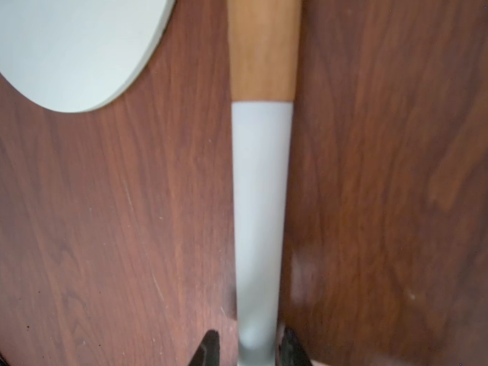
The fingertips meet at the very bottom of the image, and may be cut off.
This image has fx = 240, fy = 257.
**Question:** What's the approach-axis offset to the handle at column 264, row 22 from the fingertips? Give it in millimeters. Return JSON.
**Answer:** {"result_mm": 6}

